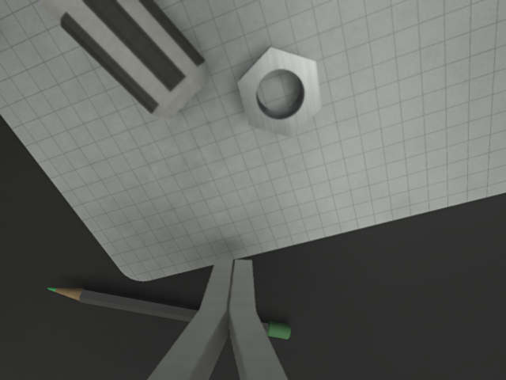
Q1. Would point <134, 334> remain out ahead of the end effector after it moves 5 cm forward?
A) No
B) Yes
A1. A

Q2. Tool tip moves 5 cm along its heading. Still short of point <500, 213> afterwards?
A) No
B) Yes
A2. A

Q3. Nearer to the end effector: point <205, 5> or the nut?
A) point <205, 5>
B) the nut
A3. B

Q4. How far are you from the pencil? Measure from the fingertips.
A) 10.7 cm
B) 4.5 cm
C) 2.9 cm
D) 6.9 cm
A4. D

